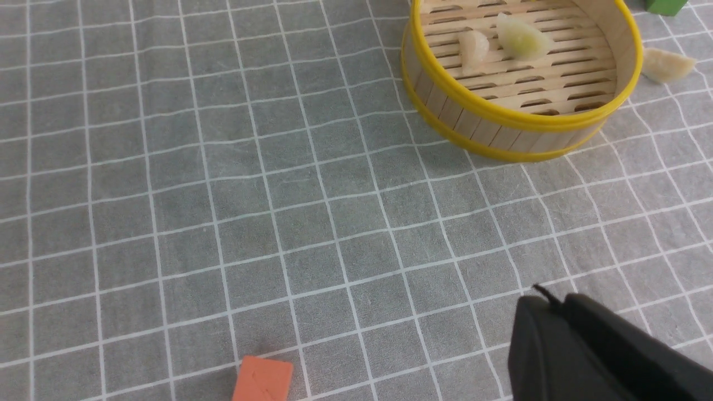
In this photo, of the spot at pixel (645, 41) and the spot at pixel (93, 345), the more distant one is the spot at pixel (645, 41).
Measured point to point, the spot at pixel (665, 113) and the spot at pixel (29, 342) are 632 mm apart.
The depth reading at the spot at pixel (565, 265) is 452 mm.
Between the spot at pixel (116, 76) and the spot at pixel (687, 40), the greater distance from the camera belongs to the spot at pixel (687, 40).
